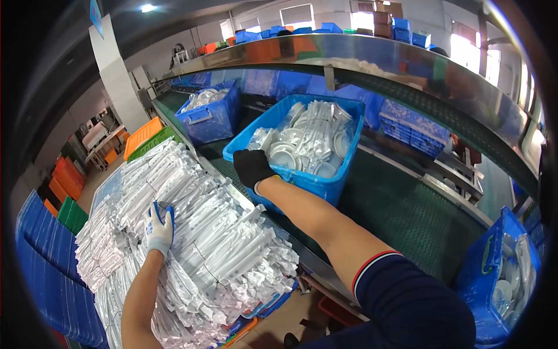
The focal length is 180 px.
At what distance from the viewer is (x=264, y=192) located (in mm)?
398

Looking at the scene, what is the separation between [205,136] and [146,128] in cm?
65.6

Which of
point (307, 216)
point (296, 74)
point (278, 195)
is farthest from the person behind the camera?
point (296, 74)

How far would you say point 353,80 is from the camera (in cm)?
42.9

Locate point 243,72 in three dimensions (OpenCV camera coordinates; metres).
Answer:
(-0.349, -1.017, 1.381)

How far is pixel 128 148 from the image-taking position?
973 mm

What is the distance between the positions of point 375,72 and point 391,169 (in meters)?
0.741

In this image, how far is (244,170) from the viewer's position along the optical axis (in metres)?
0.442

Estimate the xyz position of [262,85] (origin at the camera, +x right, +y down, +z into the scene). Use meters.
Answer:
(-0.149, -0.761, 1.228)

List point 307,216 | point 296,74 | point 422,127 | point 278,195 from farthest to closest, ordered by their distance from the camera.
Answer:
point 296,74
point 422,127
point 278,195
point 307,216

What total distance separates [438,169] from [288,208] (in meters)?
1.224

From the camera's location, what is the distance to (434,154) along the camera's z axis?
66.3cm

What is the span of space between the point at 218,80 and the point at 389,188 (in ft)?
6.442

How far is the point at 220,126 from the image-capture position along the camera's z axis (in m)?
1.086

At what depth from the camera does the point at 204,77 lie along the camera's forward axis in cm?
180.2

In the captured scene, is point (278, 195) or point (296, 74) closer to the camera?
point (278, 195)

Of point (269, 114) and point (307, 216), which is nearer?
point (307, 216)

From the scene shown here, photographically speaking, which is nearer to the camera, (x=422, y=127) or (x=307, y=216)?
(x=307, y=216)

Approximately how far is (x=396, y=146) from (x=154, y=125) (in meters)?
1.718

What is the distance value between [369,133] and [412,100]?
63.0 cm

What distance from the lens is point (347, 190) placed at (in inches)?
28.85

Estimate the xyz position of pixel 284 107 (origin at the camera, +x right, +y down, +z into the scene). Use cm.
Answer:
(1.2, -36.3, 79.5)

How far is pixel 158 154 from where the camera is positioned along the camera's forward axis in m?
0.651
